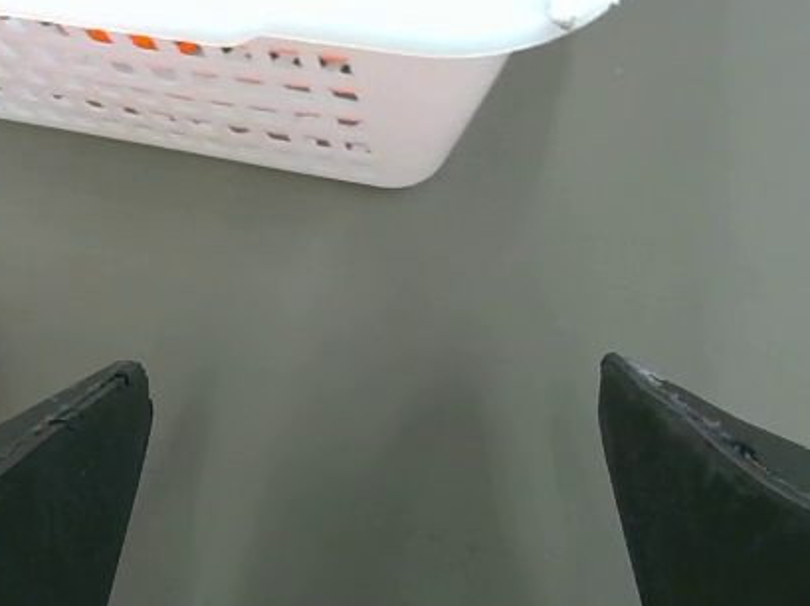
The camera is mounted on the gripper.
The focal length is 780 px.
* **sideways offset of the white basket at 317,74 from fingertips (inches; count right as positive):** -0.4
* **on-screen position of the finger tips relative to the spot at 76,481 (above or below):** above
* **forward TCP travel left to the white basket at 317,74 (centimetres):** 5.2
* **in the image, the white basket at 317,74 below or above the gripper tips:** above
